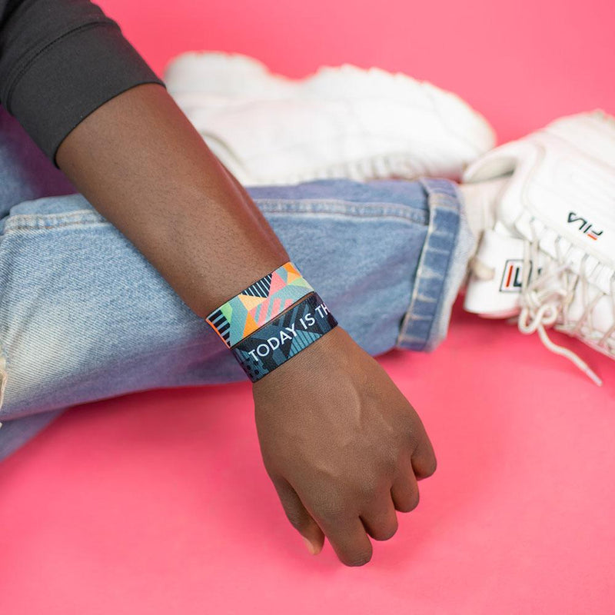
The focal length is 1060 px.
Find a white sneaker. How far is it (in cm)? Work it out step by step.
Pixel: (324, 122)
Edge pixels: (171, 94), (492, 143)
Span in the image = sqrt((492 - 171)^2 + (143 - 94)^2) = 325 px
True span ≈ 28.3 cm
Distance = focal length * true span / span in the image = 1060 * 28.3 / 325 = 92.3 cm
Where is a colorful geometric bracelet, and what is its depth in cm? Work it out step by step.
Pixel: (258, 304)
Edge pixels: (216, 332), (301, 275)
Span in the image = sqrt((301 - 216)^2 + (332 - 275)^2) = 102 px
True span ≈ 6.0 cm
Distance = focal length * true span / span in the image = 1060 * 6.0 / 102 = 62.4 cm
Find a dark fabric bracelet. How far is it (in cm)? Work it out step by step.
Pixel: (284, 337)
Edge pixels: (241, 366), (327, 307)
Span in the image = sqrt((327 - 241)^2 + (366 - 307)^2) = 104 px
True span ≈ 6.1 cm
Distance = focal length * true span / span in the image = 1060 * 6.1 / 104 = 62.2 cm
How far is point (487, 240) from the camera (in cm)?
80.2
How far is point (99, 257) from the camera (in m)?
0.684
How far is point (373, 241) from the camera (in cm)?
74.5
